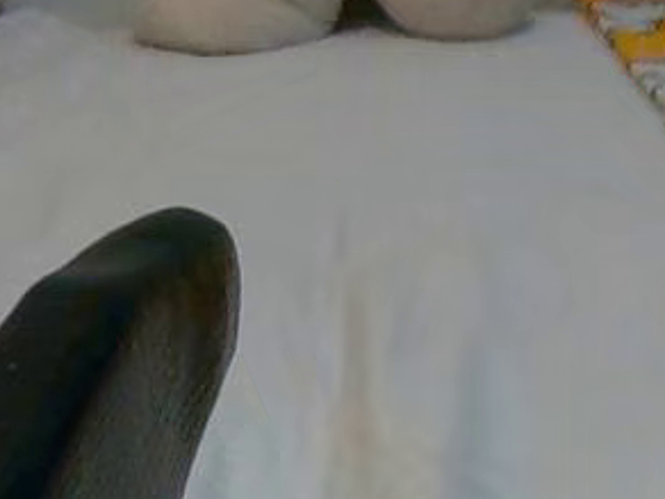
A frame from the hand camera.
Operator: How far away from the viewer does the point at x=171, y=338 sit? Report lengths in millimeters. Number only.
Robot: 88
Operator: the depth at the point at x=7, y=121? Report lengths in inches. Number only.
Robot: 33.4
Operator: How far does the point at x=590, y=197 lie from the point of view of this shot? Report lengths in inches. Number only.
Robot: 23.8
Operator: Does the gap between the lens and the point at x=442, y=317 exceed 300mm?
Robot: yes
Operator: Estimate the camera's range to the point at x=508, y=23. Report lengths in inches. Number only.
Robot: 39.8
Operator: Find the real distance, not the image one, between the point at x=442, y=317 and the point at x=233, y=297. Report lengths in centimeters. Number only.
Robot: 38.5
